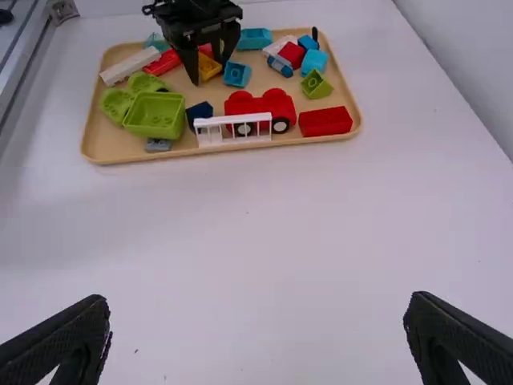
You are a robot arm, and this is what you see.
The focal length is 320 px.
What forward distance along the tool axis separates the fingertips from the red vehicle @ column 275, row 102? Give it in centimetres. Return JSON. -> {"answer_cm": 36.6}
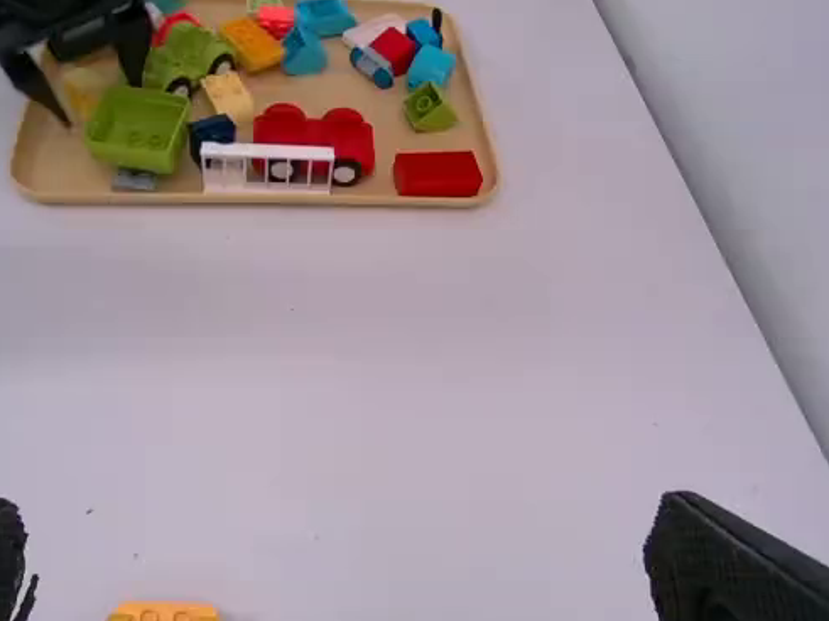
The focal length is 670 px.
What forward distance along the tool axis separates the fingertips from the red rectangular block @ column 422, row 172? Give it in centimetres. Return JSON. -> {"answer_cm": 43.1}
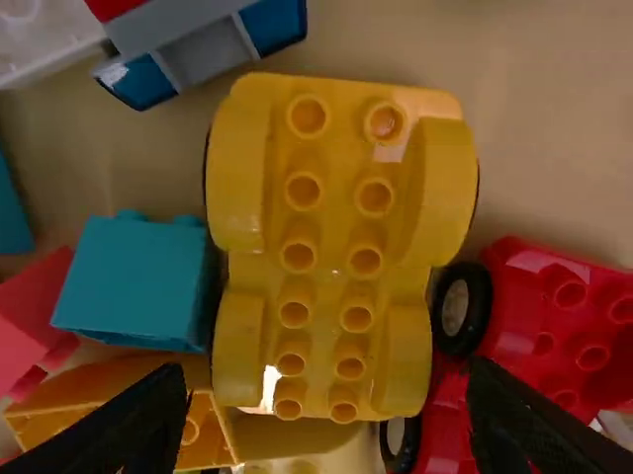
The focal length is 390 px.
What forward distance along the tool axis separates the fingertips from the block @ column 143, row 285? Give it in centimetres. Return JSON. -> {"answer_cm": 1.0}
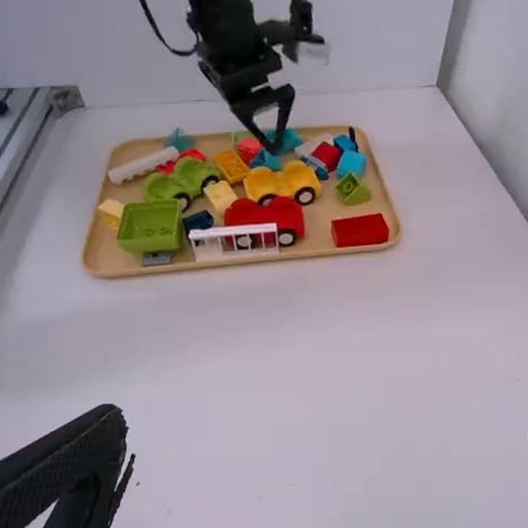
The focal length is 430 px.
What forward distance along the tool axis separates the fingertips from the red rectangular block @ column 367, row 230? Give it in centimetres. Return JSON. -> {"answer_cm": 41.6}
